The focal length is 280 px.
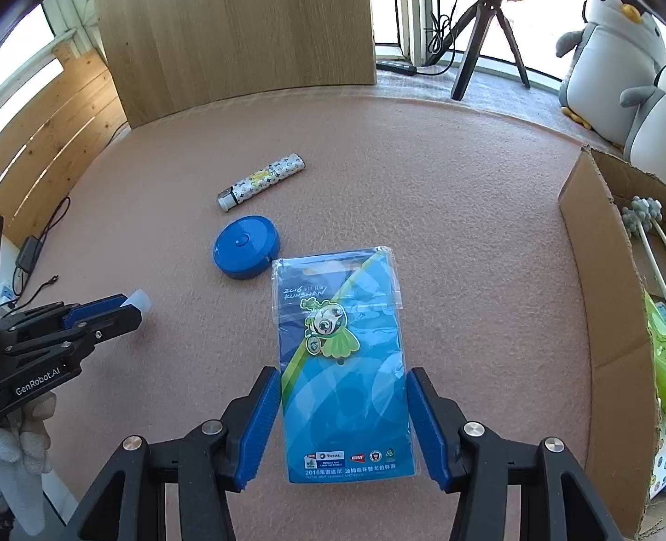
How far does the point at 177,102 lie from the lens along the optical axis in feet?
1.37

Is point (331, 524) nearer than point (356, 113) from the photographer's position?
Yes

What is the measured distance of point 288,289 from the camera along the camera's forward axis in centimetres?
13.5

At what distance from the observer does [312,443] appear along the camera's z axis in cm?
10.2

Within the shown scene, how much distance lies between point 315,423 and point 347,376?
0.02m

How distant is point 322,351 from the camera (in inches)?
4.70

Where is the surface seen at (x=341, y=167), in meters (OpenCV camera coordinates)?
(0.007, -0.091, 0.240)

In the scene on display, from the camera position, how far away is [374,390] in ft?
0.36

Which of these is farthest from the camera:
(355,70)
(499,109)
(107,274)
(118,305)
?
(355,70)

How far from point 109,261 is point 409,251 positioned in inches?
11.94

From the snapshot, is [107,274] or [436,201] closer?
[436,201]

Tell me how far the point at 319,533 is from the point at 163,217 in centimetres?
30.1

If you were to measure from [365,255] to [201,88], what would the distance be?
1.574ft

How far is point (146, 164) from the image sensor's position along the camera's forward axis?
0.34m

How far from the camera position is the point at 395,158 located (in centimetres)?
23.6

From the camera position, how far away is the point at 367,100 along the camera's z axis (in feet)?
1.00

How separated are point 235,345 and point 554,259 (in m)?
0.23

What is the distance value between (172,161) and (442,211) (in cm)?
33.7

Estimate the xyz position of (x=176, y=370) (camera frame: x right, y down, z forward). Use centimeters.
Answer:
(-11.0, 6.6, 16.7)

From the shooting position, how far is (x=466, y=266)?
172 mm

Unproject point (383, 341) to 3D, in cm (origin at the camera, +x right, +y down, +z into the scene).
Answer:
(2.2, 3.1, 11.9)

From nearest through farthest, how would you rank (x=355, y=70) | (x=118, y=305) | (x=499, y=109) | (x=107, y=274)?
(x=118, y=305), (x=107, y=274), (x=499, y=109), (x=355, y=70)

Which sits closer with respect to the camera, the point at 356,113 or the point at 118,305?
the point at 118,305
